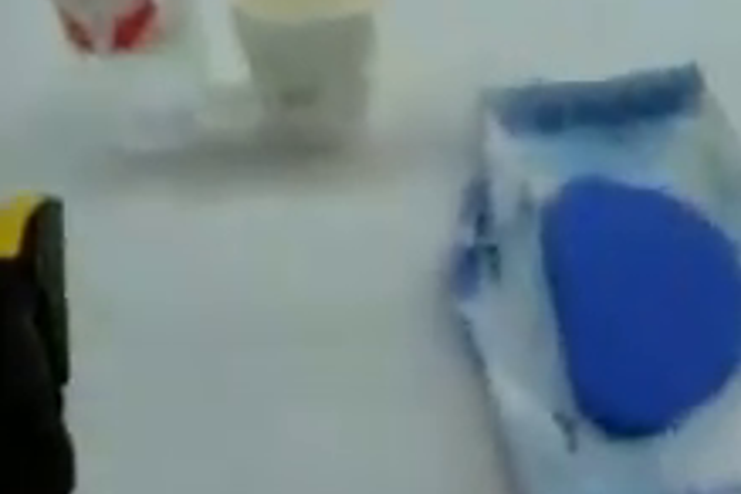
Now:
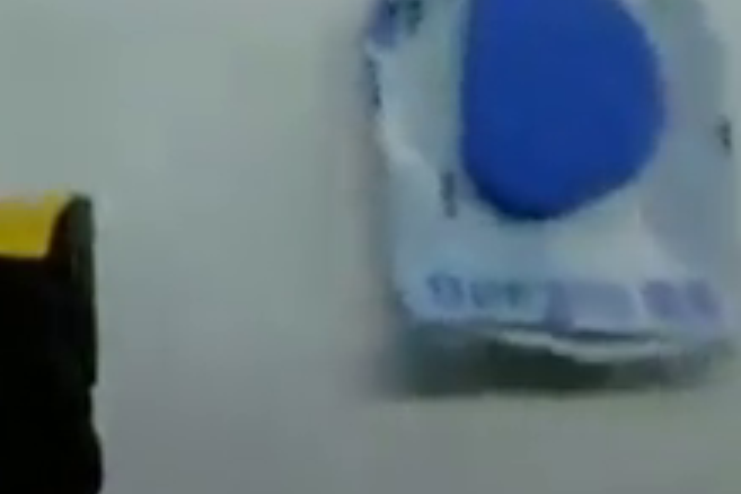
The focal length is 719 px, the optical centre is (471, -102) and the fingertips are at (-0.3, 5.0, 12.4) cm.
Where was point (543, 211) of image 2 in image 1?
[660, 424]
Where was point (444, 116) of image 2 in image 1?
[547, 358]
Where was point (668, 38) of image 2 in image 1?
out of view
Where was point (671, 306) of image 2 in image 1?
out of view
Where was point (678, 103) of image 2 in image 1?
out of view
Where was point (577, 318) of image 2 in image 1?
out of view
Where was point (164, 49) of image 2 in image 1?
[255, 336]
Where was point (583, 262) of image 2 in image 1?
[711, 465]
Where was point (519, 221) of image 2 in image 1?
[641, 440]
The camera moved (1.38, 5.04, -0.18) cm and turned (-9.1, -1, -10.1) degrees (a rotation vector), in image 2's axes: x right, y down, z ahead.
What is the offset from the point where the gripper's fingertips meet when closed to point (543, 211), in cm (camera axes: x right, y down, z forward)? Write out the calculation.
In image 1: (660, 424)
Lens distortion: too large to triangulate
Depth by eye ≈ 20.3 cm
Right of the camera ≈ 2.2 cm
Down from the camera ≈ 9.5 cm
From the fingertips = (right, down, depth) - fingertips = (2.2, 9.5, 20.3) - (-0.3, 5.0, 12.4) = (2.5, 4.5, 7.9) cm
Between the fingers? no
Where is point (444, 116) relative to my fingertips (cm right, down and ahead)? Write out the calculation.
In image 1: (547, 358)
Lens distortion: too large to triangulate
Depth by eye ≈ 22.4 cm
Right of the camera ≈ -0.9 cm
Down from the camera ≈ 7.0 cm
From the fingertips = (right, down, depth) - fingertips = (-0.9, 7.0, 22.4) - (-0.3, 5.0, 12.4) = (-0.6, 2.0, 10.0) cm
Between the fingers? no
